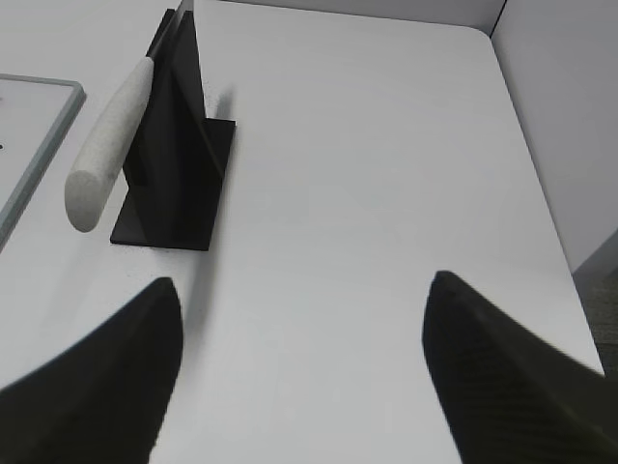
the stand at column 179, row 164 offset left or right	left by 100 mm
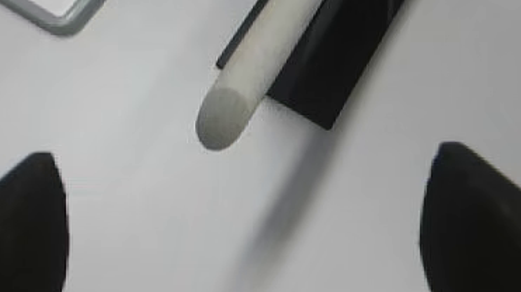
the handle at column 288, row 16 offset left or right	right by 18 mm
